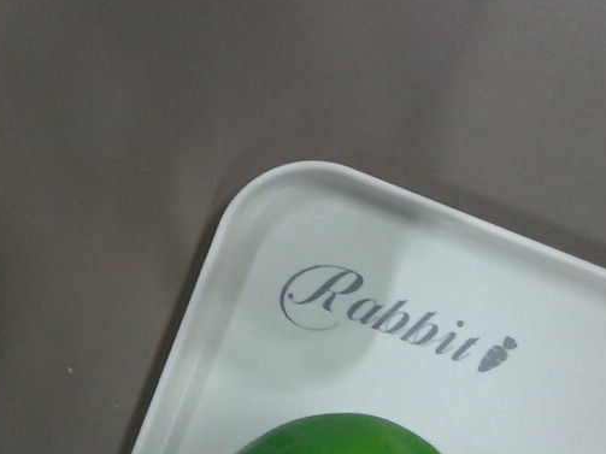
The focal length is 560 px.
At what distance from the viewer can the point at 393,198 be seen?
0.197 metres

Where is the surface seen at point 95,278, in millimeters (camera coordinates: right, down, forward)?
(-79, 20, 213)

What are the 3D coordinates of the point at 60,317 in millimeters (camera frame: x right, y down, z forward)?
(-94, 35, 217)

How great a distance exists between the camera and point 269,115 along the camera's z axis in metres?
0.200

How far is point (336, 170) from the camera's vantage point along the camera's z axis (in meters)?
0.192

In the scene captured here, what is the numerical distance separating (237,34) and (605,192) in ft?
0.465

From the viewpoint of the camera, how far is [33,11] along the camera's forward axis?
0.646 ft

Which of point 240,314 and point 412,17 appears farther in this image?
point 240,314

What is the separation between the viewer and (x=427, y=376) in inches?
8.43

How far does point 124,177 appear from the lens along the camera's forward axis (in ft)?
0.676

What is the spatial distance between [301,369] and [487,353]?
70 mm

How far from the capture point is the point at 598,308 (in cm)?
20.7

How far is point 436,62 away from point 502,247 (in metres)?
0.070

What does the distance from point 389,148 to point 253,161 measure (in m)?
0.049

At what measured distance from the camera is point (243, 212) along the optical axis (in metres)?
0.198

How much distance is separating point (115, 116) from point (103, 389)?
0.349 feet

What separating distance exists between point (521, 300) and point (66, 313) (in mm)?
171

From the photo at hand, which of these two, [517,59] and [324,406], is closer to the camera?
[517,59]

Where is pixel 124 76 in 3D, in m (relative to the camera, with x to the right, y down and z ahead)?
(-0.064, -0.054, 0.200)

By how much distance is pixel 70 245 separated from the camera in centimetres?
21.2
